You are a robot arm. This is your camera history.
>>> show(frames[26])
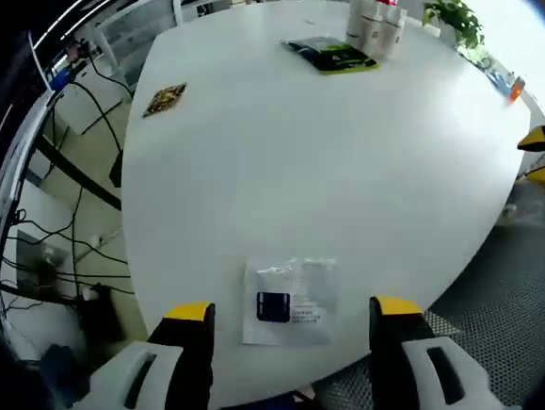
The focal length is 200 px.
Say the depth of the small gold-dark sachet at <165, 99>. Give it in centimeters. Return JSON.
{"estimate_cm": 23.6}
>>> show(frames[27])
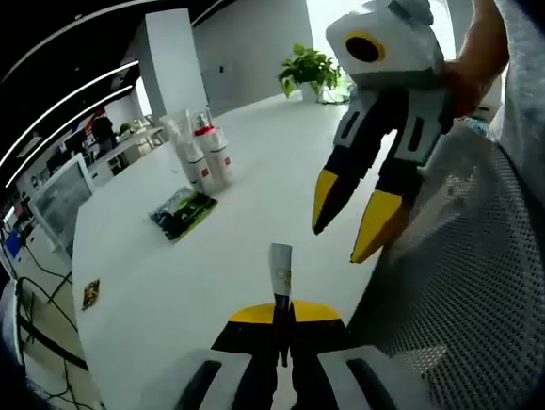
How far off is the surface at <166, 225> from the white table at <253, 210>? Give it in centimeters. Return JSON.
{"estimate_cm": 17.5}
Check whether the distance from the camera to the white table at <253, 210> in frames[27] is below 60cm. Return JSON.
{"estimate": true}
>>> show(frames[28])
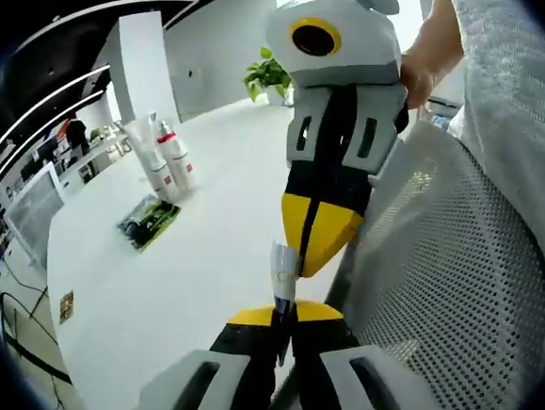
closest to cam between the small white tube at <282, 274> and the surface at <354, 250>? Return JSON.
{"estimate": "small white tube at <282, 274>"}
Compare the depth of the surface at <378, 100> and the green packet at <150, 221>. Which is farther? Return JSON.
{"estimate": "green packet at <150, 221>"}
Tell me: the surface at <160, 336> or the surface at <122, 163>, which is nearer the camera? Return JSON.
{"estimate": "surface at <160, 336>"}
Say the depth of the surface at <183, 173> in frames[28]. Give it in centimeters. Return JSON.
{"estimate_cm": 36.5}
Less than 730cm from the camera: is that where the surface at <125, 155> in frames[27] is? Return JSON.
{"estimate": true}
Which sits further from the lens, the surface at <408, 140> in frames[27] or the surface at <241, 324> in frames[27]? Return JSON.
{"estimate": "surface at <408, 140> in frames[27]"}
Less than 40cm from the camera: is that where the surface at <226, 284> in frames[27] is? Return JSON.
{"estimate": true}
